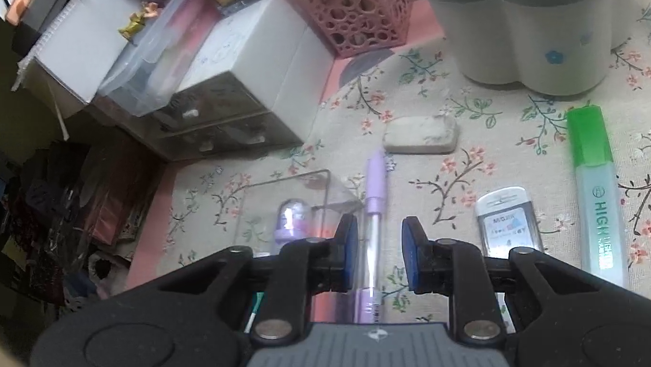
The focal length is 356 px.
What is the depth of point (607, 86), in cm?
19.8
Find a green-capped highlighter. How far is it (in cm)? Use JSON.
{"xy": [596, 186], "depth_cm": 16.1}
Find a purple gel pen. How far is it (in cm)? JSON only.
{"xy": [374, 216], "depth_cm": 22.5}
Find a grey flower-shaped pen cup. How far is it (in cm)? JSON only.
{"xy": [526, 34], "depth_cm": 17.8}
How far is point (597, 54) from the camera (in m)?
0.177
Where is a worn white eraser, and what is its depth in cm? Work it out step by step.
Position in the image: (420, 135)
Endpoints: (420, 115), (420, 154)
Size in pixels = 154 - 115 = 39 px
Actual size ≈ 2.7 cm
Depth = focal length * actual size / size in pixels = 356 * 2.7 / 39 = 24.6 cm
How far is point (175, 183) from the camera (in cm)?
34.4
